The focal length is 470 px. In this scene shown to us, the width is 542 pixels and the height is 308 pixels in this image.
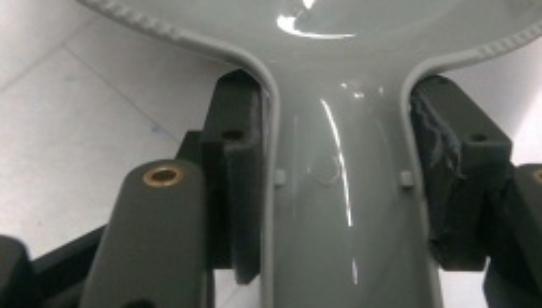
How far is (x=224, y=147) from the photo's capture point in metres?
0.083

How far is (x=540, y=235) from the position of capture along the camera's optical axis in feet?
0.212

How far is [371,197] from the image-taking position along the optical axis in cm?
9.3

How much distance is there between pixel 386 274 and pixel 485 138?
3.1cm

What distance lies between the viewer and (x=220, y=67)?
0.154 metres

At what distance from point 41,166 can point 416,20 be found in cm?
11.7

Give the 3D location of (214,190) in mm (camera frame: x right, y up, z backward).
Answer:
(-10, -7, -86)

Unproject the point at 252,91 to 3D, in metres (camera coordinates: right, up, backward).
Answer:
(-0.004, 0.014, -0.105)

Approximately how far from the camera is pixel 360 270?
0.088m

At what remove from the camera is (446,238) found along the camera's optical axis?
0.088 metres

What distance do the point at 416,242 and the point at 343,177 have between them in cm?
1.9

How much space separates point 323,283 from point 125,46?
0.106 metres

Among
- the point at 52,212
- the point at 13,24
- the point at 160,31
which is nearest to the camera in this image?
the point at 160,31

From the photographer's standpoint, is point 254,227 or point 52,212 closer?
point 254,227

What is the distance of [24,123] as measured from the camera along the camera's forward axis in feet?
0.466

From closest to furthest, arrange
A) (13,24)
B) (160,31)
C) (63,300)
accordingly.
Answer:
(63,300) → (160,31) → (13,24)

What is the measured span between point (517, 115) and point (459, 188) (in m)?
0.092

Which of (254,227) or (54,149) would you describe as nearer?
(254,227)

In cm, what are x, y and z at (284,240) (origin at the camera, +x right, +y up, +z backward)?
(0.3, -1.7, -9.1)

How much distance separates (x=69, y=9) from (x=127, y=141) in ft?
0.172

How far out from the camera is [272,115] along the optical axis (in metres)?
0.099

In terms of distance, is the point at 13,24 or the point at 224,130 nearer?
the point at 224,130

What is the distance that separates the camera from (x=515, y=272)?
75mm
